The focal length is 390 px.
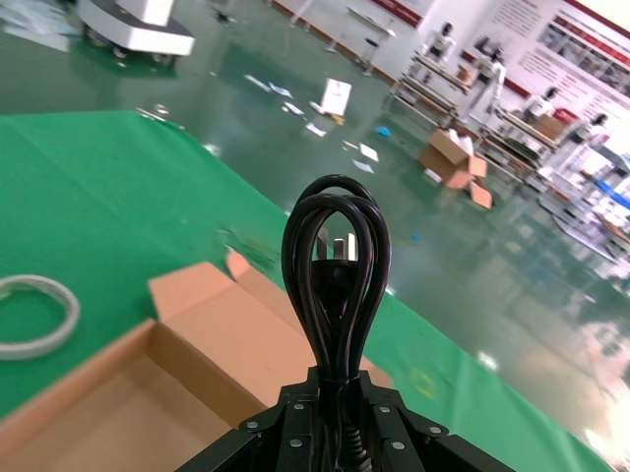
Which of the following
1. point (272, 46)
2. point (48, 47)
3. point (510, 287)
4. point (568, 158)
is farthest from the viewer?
point (568, 158)

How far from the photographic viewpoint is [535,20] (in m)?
5.936

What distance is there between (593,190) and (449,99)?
2.662 m

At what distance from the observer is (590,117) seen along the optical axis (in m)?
6.172

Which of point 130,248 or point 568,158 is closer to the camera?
point 130,248

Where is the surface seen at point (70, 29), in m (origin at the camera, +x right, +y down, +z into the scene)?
(-1.663, -1.414, 2.569)

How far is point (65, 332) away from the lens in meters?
0.379

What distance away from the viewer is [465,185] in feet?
14.003

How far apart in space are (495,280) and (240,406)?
3.287 metres

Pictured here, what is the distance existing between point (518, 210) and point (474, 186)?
4.616 feet

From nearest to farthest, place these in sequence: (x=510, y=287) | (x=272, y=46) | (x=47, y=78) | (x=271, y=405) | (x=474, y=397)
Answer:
(x=271, y=405) → (x=474, y=397) → (x=47, y=78) → (x=510, y=287) → (x=272, y=46)

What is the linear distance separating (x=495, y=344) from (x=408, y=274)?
72.1cm

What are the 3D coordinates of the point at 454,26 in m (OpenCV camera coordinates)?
(2.269, -3.521, 6.323)

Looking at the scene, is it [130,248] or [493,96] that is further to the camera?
[493,96]

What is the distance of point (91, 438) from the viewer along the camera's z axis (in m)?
0.334

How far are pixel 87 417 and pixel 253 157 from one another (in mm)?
2370

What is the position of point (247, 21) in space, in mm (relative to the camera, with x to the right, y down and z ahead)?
(-1028, -3214, 5652)

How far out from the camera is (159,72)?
9.336 feet

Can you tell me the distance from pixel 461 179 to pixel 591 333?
187.7cm

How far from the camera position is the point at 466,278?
299.8cm

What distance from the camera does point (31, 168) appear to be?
0.535m

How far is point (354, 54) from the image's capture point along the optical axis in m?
6.904

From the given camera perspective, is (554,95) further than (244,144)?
Yes
